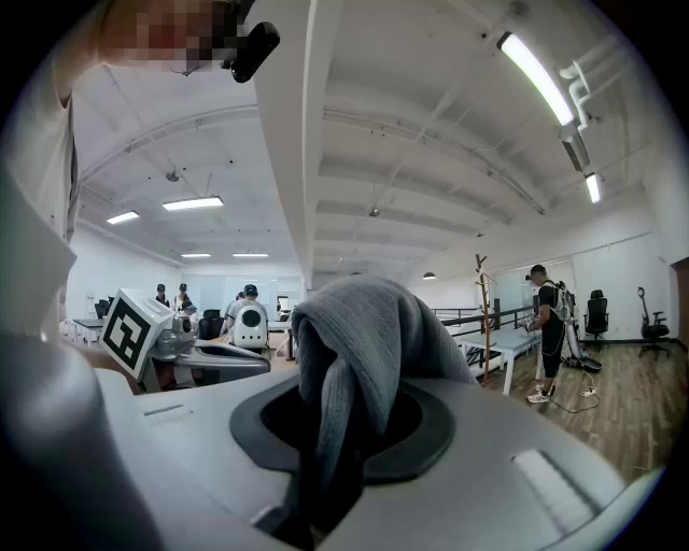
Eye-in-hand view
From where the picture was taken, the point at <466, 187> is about 281.7 centimetres away.
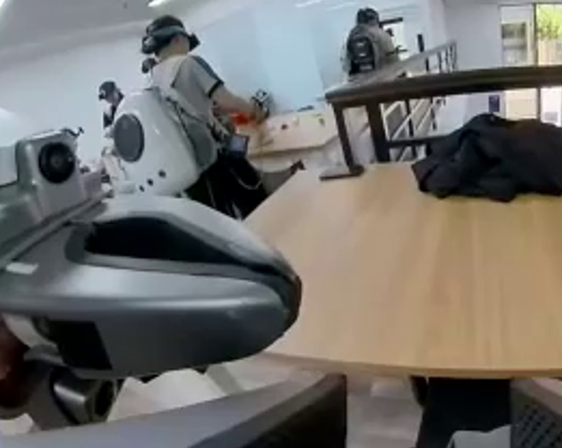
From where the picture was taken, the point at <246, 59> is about 621.6 centimetres away.
